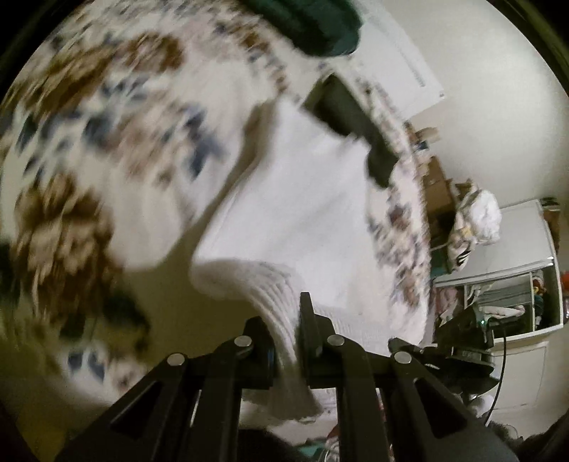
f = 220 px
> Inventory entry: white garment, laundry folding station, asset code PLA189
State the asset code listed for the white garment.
The asset code listed for the white garment is PLA189.
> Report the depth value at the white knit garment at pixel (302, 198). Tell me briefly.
I'd estimate 296 millimetres.
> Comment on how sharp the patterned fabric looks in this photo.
The patterned fabric looks blurred, especially on the left side.
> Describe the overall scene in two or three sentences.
A wide-angle view looks down on a pale surface covered in a brown and blue-grey floral pattern, with a white garment spread across it. A black gripper in the foreground is at the garment's near end, and another black device is at the right. Dark cloths lie at the far end, and a pale floor and other household items are visible beyond the right edge.
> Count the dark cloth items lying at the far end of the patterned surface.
Two
